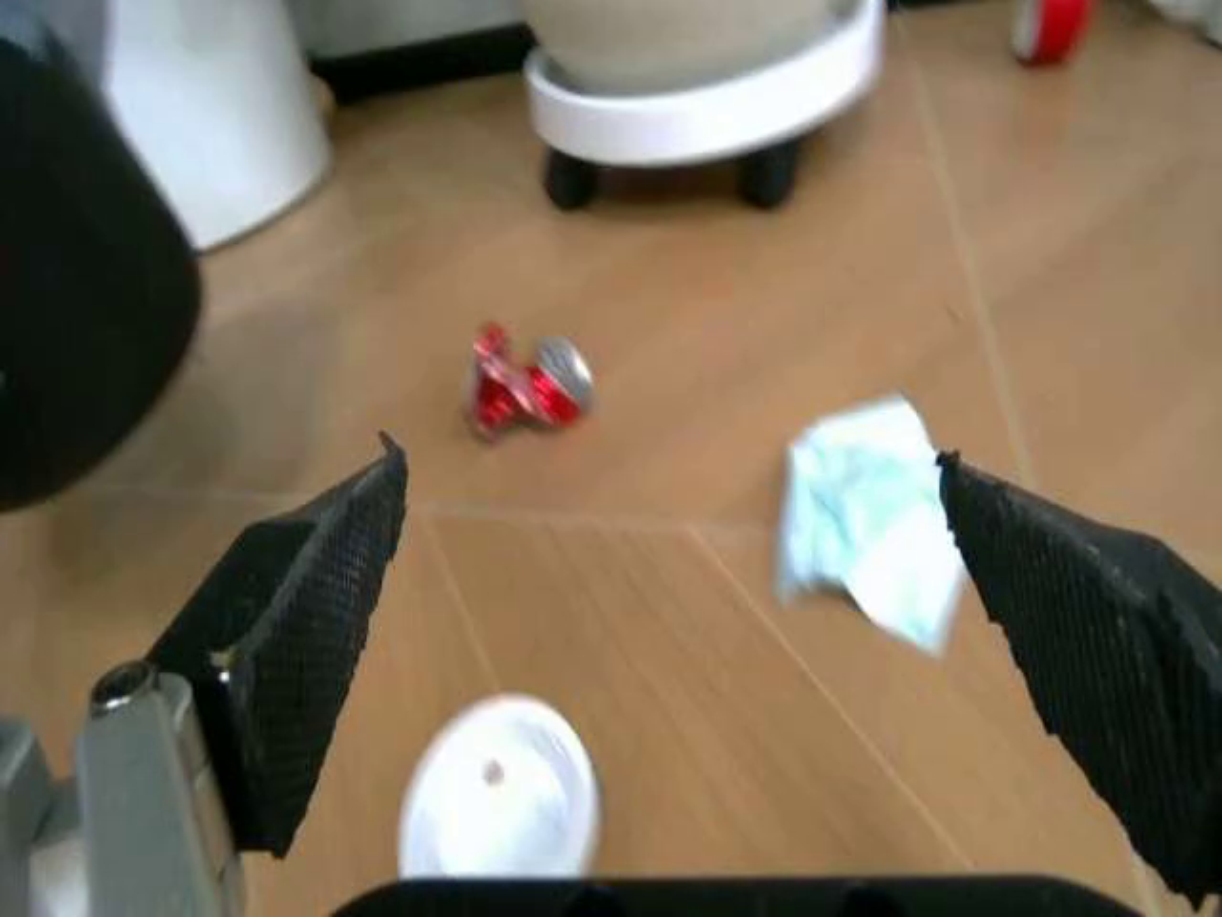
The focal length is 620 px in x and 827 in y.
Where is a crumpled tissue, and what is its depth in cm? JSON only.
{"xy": [869, 518], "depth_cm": 36.8}
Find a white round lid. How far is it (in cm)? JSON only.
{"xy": [503, 812], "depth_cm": 30.9}
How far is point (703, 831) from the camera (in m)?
0.295
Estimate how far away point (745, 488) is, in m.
0.420
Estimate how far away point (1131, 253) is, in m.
0.492
